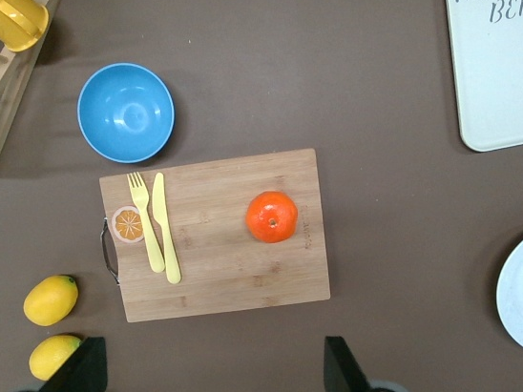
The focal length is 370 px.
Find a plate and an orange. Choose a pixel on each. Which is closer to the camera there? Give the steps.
Plate: pixel (519, 282), depth ≈ 56.6 cm
Orange: pixel (271, 217), depth ≈ 50.4 cm
Comparison: 50.4 < 56.6
Closer: orange
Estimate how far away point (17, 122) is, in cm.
56.7
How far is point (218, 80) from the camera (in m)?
0.551
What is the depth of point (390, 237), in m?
0.578
